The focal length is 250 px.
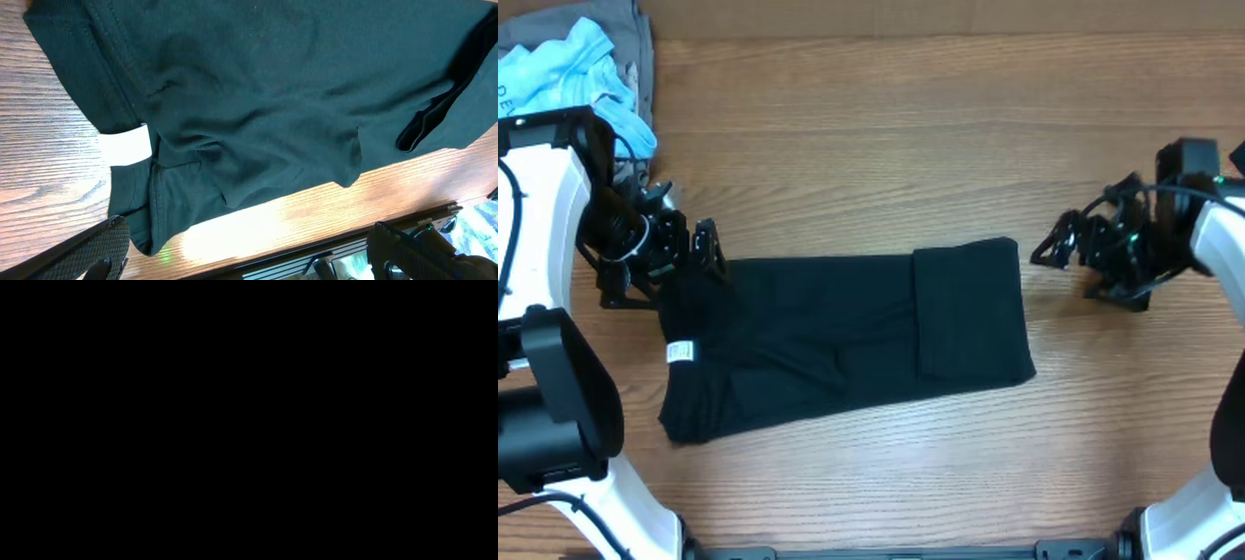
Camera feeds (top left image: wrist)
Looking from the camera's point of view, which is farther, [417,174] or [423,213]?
[423,213]

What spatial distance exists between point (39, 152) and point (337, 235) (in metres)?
0.444

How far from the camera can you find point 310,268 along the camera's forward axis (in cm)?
44.2

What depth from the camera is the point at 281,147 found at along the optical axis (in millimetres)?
252

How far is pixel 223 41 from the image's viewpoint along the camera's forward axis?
0.169 metres

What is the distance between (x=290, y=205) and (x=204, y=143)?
0.556 feet

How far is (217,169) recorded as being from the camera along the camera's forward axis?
23.6 cm

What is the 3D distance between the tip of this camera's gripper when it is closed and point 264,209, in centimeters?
22.4

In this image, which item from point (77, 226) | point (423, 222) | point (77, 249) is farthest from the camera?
point (423, 222)

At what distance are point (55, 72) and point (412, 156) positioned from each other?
16.44 inches

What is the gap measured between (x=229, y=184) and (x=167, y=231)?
0.266 ft

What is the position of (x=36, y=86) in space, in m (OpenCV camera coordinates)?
(-0.124, -0.031, 0.145)

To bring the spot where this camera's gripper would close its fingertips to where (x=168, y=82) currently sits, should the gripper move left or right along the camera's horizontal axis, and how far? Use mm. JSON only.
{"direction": "left", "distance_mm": 55}

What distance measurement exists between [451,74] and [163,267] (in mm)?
407

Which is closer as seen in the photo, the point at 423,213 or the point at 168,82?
the point at 168,82

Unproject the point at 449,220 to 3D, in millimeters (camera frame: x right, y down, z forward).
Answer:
(459, 183, 575)

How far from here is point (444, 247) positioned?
0.477 m

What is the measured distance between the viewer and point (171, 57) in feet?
0.537

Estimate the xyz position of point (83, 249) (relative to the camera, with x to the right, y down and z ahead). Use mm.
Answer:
(-47, 31, 70)

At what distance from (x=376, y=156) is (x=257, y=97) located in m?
0.210

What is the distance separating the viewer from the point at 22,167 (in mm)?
170

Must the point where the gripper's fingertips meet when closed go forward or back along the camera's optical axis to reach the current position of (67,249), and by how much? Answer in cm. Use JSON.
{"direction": "back", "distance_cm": 2.9}

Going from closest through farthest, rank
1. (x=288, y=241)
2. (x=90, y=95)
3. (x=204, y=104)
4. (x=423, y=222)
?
1. (x=90, y=95)
2. (x=204, y=104)
3. (x=288, y=241)
4. (x=423, y=222)

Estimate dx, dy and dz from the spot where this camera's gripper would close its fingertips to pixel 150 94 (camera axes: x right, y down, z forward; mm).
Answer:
(-67, -66, 78)

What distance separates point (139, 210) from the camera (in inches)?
9.04

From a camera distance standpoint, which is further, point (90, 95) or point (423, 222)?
point (423, 222)

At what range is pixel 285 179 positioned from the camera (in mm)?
282
